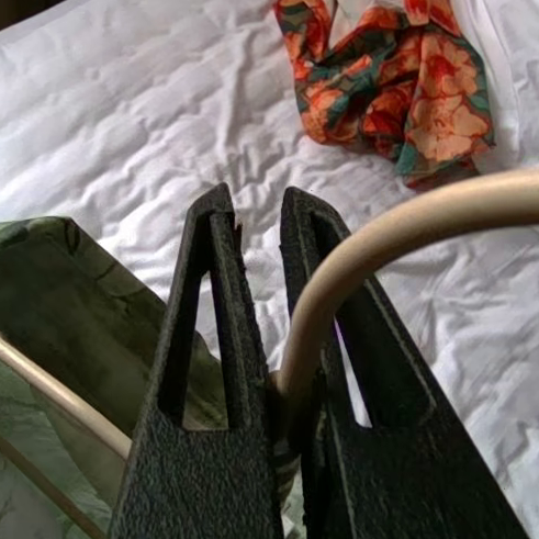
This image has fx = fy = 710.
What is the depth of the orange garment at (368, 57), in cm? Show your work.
True span ≈ 22.5 cm
Edge pixels: (292, 77), (462, 34)
Span in the image = √((462 − 292)² + (77 − 34)²) = 175 px
Distance from the camera = focal length × true span / span in the image = 710 × 22.5 / 175 = 91.3 cm
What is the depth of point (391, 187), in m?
0.92
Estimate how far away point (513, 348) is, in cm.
80.9
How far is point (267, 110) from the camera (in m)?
0.95
